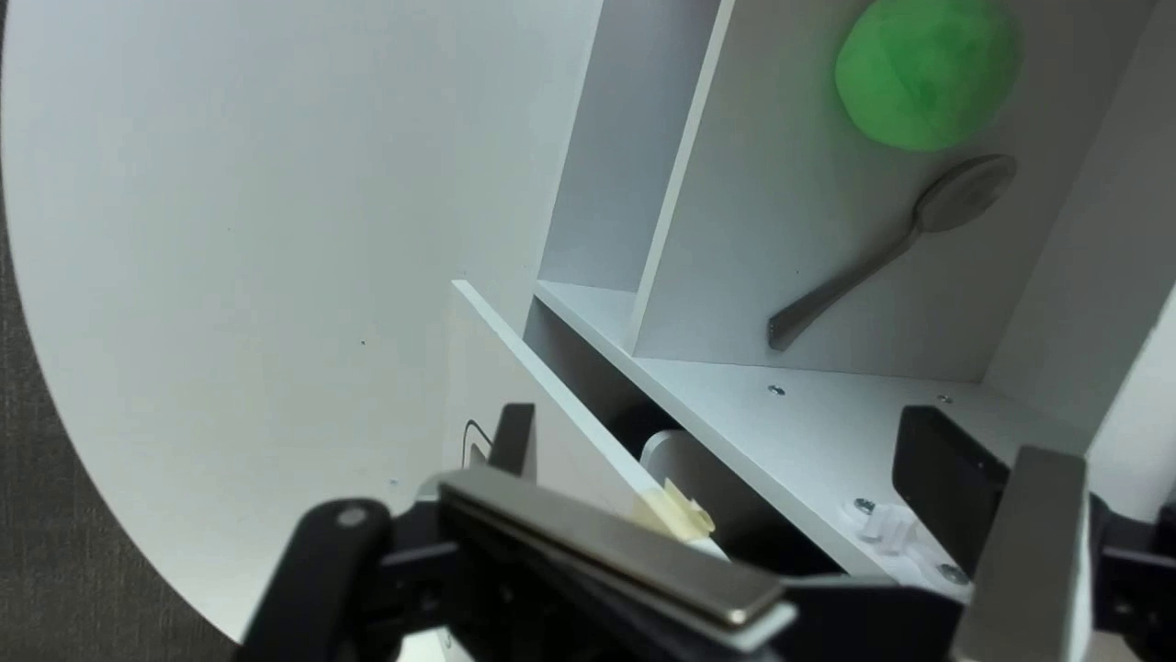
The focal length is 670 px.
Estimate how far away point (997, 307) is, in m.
0.395
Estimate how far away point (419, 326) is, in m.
0.444
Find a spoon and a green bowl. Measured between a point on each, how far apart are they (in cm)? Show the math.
Spoon: pixel (965, 194), depth ≈ 34.3 cm
Green bowl: pixel (928, 74), depth ≈ 25.4 cm
Gap across the image ≈ 6.9 cm
Depth gap = 34.3 − 25.4 = 8.9 cm
Total distance = √(gap across the image² + depth gap²) = √(6.9² + 8.9²) = 11.3 cm
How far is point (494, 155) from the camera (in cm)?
42.1
